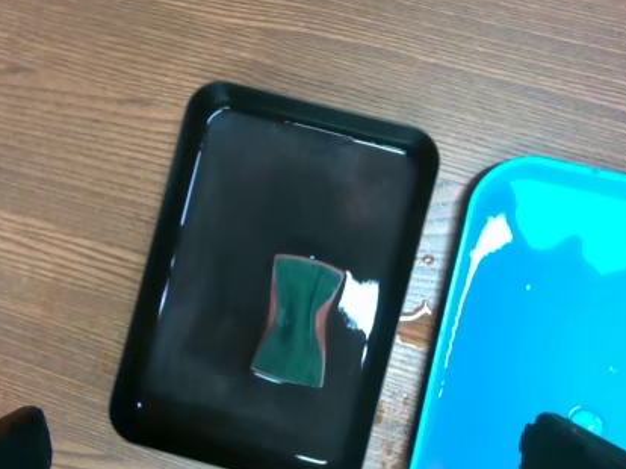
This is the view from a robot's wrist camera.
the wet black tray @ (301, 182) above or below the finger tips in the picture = above
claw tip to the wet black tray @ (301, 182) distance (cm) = 30.9
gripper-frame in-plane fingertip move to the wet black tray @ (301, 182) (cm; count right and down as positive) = (1.0, 4.2)
